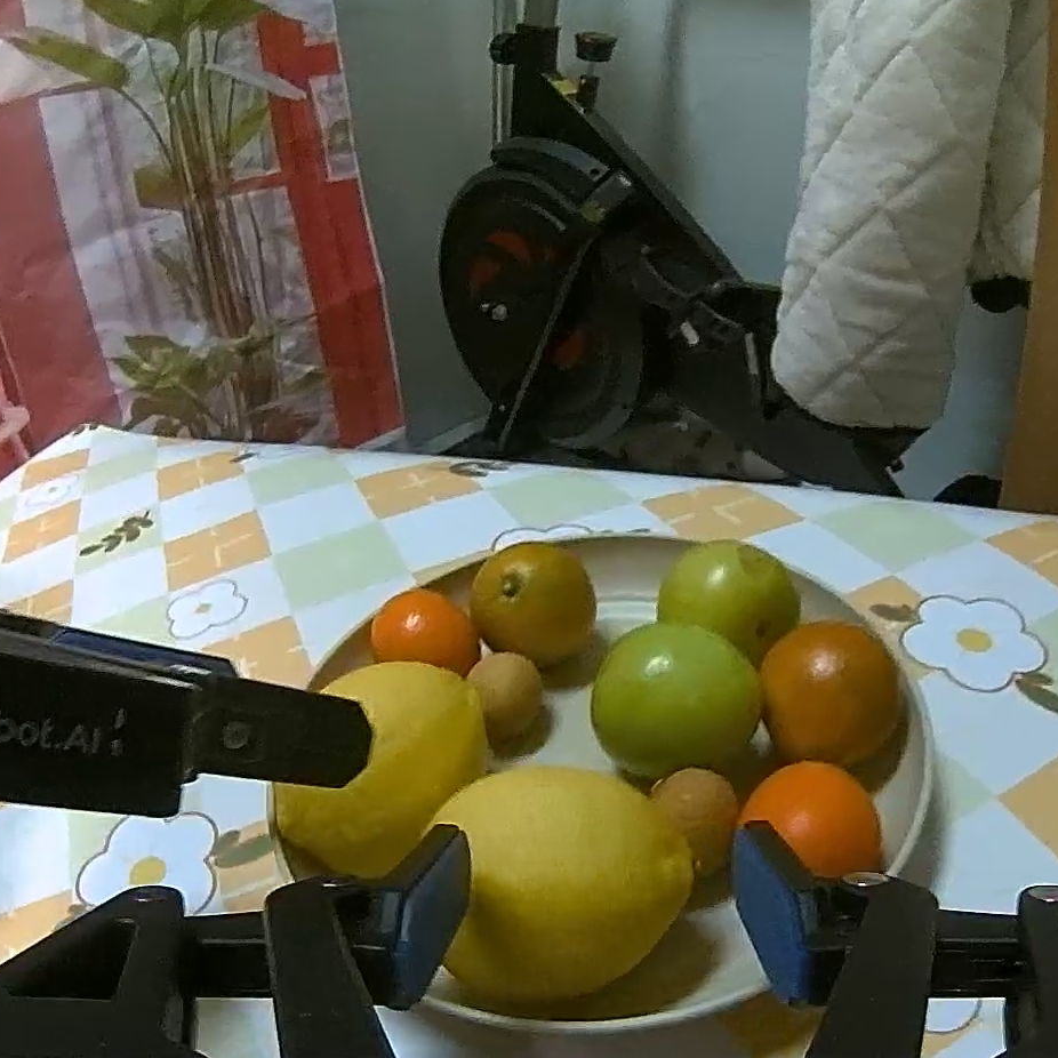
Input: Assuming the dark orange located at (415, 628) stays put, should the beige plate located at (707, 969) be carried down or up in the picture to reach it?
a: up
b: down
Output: a
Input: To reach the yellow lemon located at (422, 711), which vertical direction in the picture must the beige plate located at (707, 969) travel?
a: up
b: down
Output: a
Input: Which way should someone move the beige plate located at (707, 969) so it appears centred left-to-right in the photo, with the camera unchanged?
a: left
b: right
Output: a
